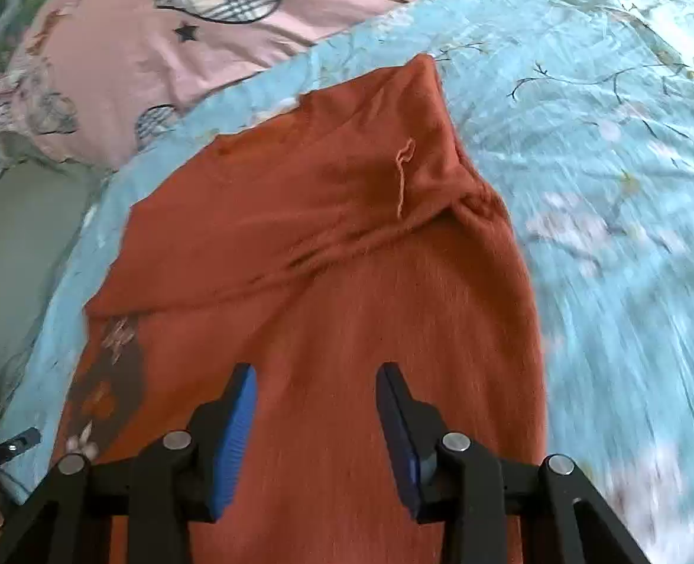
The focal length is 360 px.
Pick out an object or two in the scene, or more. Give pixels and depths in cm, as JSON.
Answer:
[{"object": "shirt", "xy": [318, 303], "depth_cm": 25.1}]

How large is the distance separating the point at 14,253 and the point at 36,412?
0.36 meters

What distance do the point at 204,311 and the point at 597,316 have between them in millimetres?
306

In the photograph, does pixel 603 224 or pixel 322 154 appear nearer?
pixel 603 224

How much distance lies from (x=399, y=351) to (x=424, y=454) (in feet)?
0.39

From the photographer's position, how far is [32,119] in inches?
22.40

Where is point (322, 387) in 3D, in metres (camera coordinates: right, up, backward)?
(-0.014, -0.061, -0.204)

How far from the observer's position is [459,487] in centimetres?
6.6

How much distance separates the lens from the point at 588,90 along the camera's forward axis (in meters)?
0.22

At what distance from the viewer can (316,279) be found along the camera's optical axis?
27.1 cm

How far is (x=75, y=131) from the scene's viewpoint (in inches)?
24.10

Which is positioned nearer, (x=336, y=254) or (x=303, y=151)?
(x=336, y=254)

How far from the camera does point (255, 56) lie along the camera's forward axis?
0.52 metres

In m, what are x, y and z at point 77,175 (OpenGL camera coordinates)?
(-0.630, 0.254, -0.658)

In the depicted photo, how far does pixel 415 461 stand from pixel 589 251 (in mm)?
157

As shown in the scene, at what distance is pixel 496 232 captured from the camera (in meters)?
0.20

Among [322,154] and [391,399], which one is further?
[322,154]

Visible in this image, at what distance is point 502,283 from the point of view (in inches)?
6.94
